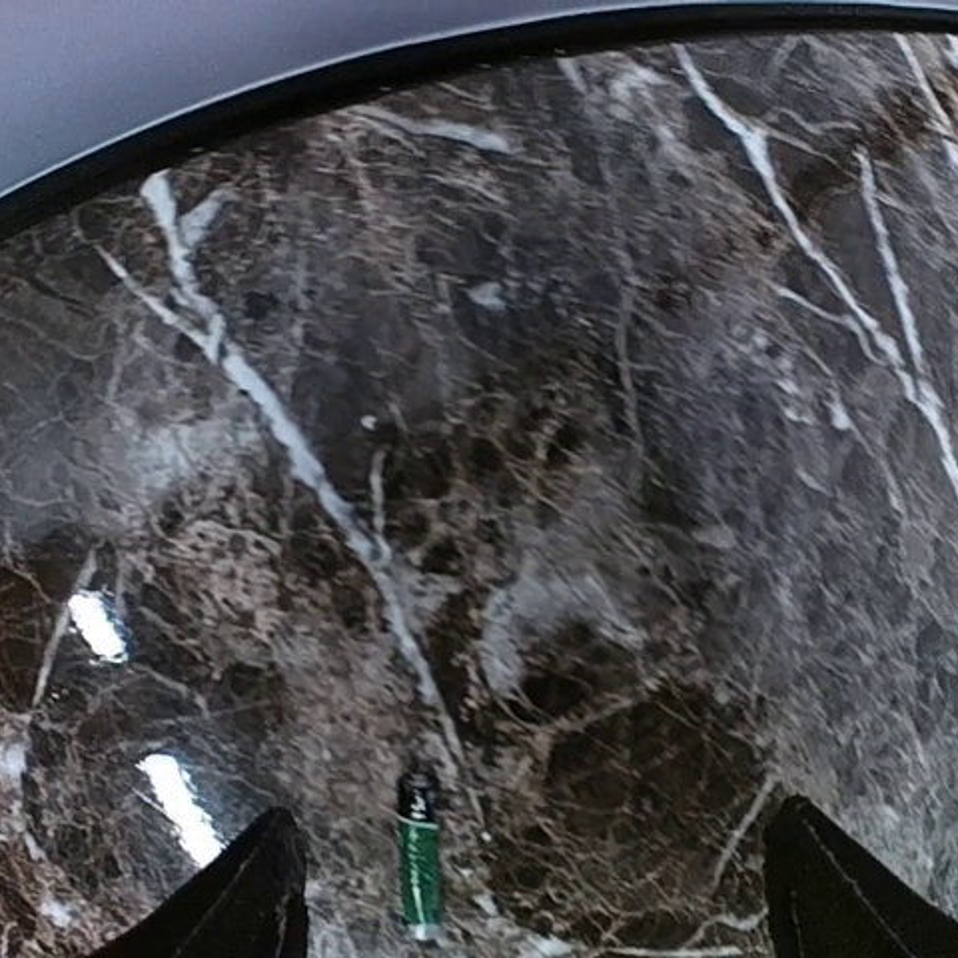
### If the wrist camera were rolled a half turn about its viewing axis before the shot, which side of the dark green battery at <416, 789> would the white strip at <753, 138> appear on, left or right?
left

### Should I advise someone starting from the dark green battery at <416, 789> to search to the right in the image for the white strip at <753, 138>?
yes

